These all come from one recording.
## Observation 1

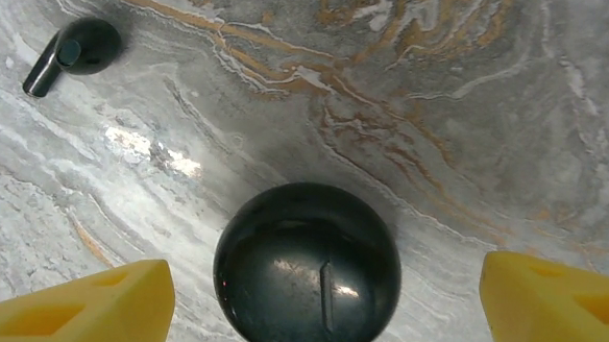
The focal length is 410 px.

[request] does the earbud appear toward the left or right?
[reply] left
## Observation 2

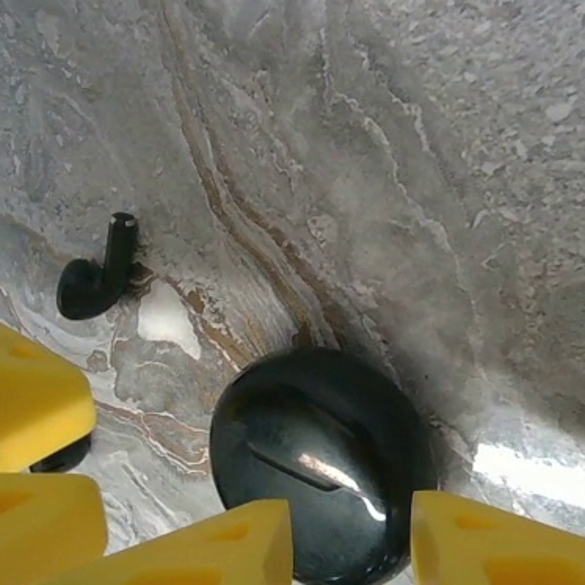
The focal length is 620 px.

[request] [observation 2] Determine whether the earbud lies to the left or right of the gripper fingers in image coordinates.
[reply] left
